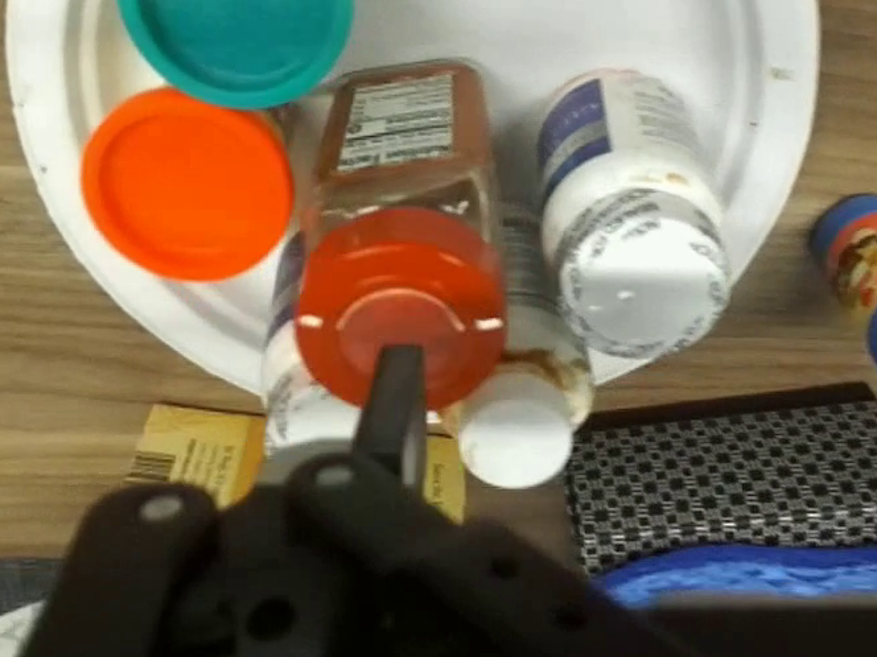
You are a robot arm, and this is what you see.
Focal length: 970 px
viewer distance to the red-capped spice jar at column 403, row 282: 19 cm
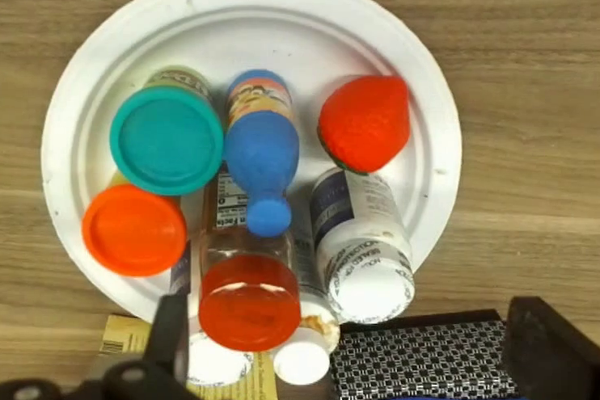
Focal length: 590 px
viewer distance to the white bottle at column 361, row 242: 27 cm
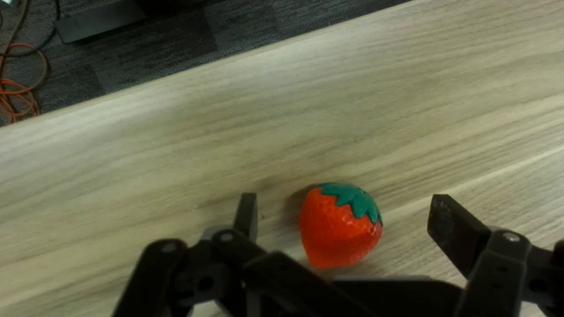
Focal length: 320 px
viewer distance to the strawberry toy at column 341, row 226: 16 cm
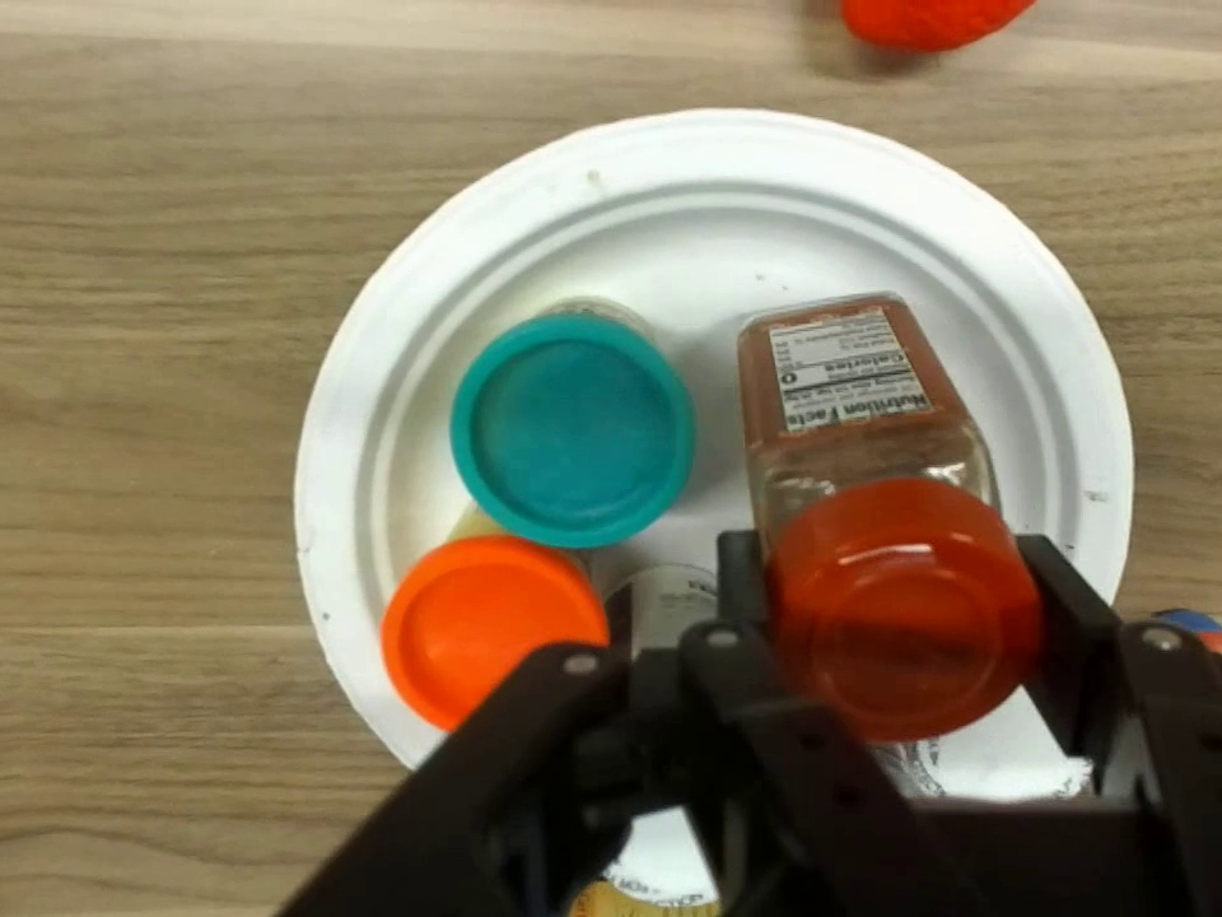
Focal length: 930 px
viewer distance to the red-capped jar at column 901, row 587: 14 cm
